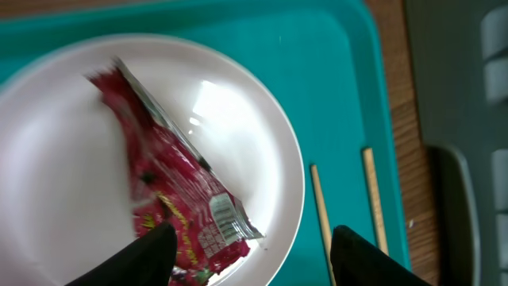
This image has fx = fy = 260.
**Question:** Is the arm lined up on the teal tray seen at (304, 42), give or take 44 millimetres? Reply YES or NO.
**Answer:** NO

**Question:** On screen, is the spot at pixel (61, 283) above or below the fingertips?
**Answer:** The spot at pixel (61, 283) appears below the fingertips in the picture.

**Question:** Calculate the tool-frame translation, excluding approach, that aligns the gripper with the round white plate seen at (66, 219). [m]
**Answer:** You'd move 0.110 metres left and 0.034 metres down.

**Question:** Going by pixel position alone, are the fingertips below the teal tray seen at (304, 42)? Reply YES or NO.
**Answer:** YES.

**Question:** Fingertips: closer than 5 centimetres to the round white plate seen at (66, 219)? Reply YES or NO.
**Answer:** NO

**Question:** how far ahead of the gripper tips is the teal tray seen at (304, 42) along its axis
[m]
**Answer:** 0.131 metres from the fingertips.

